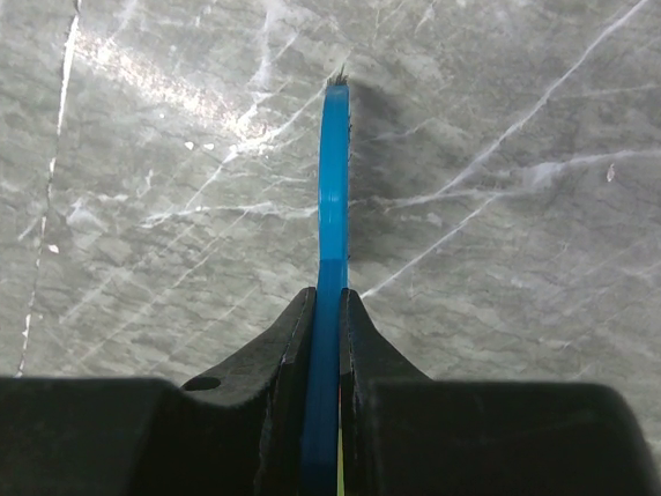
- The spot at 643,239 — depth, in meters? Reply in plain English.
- The camera sees the spot at 643,239 at a depth of 0.220 meters.
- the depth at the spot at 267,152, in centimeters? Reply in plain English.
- From the viewpoint of this photo, the spot at 267,152 is 23.1 centimeters away.
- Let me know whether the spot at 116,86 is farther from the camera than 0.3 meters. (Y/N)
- N.
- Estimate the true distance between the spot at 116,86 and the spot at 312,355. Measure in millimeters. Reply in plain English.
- A straight line from the spot at 116,86 to the spot at 312,355 would be 194 millimeters long.
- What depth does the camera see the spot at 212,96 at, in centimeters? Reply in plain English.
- In camera coordinates, the spot at 212,96 has a depth of 22.3 centimeters.
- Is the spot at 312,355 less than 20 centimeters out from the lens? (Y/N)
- Y.
